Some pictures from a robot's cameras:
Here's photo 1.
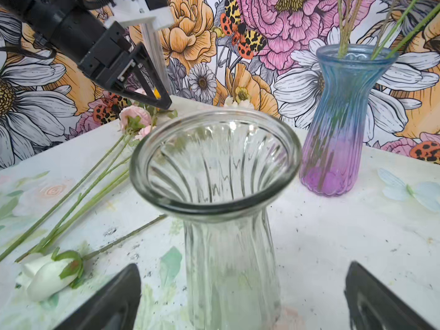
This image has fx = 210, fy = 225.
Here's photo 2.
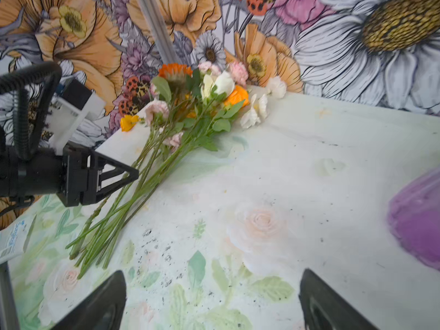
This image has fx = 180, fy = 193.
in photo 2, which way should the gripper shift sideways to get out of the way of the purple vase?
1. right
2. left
2
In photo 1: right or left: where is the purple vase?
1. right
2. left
1
